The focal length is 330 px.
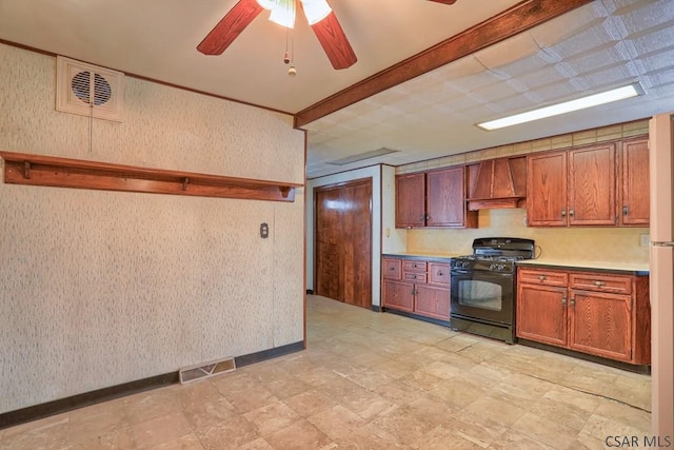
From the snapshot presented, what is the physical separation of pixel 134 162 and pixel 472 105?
2862 mm

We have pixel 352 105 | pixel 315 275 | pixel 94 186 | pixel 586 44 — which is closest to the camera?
pixel 586 44

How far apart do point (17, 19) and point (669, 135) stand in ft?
11.7

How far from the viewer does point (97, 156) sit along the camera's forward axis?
8.07 ft

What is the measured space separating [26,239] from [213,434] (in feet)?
5.91

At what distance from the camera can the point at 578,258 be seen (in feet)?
12.5

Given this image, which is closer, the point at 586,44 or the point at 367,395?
the point at 586,44

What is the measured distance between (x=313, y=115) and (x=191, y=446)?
2786 mm

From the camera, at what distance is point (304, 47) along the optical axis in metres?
2.16

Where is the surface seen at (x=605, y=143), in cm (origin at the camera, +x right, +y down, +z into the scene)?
(279, -84, 341)

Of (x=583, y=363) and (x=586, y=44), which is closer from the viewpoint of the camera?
(x=586, y=44)

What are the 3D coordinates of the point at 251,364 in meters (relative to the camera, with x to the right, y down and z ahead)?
(-0.83, 1.34, 3.16)

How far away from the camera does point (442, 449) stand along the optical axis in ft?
6.33

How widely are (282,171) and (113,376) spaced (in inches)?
88.9

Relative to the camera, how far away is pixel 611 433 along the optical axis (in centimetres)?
210

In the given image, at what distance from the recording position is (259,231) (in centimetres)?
327

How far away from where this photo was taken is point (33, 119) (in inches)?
88.3

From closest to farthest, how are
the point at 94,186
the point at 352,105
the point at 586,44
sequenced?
1. the point at 586,44
2. the point at 94,186
3. the point at 352,105

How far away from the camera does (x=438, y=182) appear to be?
194 inches

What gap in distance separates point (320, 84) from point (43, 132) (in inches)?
79.5

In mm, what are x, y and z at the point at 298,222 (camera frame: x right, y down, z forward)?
(-414, -23, 3539)

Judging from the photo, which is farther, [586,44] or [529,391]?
[529,391]

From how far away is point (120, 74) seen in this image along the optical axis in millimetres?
2510
